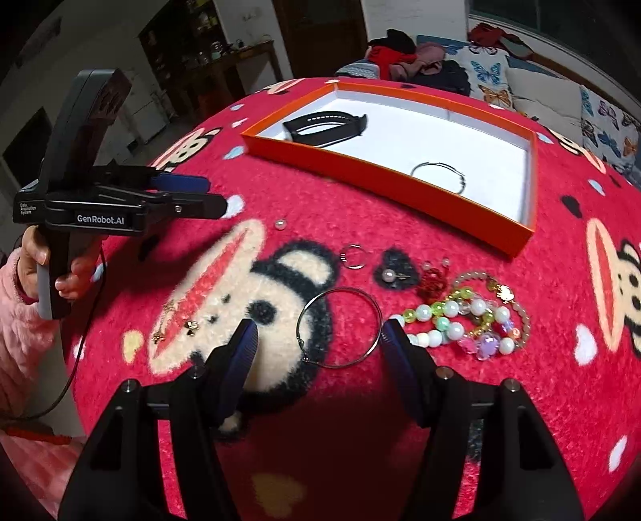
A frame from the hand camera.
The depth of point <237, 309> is 15.4 cm.
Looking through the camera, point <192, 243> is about 20.1 cm away.
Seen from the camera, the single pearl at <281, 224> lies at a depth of 19.0 cm.
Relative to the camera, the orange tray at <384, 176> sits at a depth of 16.8 cm.
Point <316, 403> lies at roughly 11.3 cm from the camera.
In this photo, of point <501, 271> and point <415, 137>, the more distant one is point <415, 137>.
